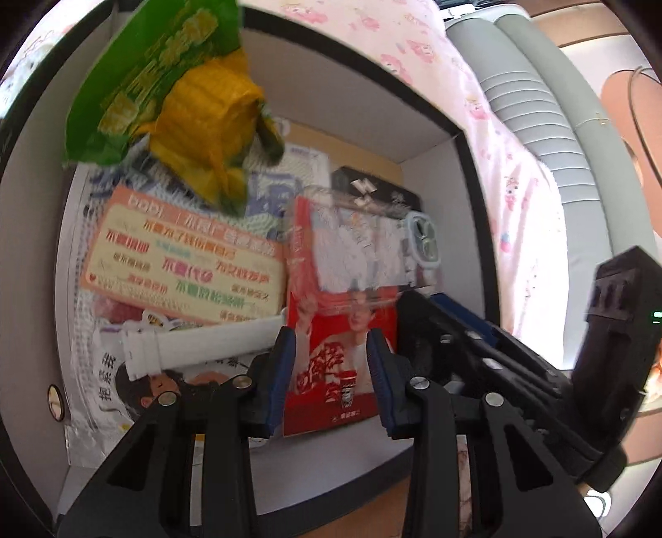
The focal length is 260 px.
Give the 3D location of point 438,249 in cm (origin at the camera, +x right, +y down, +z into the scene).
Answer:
(10.9, -2.3, 23.1)

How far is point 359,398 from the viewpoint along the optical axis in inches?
5.98

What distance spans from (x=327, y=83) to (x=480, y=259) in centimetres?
18.6

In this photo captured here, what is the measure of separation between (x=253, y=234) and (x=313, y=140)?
0.106m

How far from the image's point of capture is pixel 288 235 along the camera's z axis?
0.141m

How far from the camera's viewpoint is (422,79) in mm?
345

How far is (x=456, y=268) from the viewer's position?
0.705ft

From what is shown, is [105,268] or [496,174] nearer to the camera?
[105,268]

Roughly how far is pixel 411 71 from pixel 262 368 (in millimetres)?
502

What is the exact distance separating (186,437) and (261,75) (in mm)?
187

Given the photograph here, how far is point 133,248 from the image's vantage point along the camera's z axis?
0.301 ft

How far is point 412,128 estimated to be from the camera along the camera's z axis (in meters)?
0.194

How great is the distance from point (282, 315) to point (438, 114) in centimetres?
20.3

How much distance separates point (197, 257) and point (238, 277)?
0.023 m

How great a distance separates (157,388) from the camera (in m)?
0.093

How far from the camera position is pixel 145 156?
0.098 metres

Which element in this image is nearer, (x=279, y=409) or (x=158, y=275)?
(x=279, y=409)

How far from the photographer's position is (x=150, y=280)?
96mm

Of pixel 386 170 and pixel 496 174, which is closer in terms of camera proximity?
pixel 386 170

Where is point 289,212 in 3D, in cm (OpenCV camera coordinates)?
(-2.1, -3.5, 14.4)

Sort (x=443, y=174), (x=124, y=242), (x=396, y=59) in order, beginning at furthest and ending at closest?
(x=396, y=59), (x=443, y=174), (x=124, y=242)

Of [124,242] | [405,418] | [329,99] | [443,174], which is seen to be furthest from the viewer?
[443,174]

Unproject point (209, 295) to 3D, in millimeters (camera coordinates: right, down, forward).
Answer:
(-55, 11, 113)
